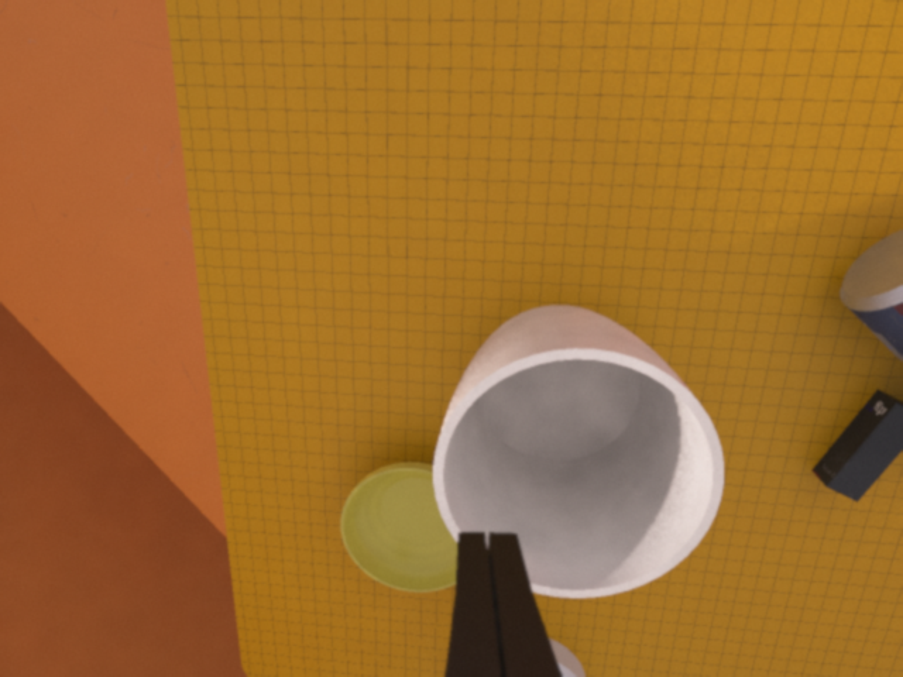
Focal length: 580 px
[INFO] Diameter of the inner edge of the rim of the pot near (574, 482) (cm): 11
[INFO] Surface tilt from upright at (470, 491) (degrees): 4
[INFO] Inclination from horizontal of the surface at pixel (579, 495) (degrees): 82
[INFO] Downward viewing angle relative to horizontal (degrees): 70
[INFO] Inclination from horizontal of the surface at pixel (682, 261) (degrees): 0
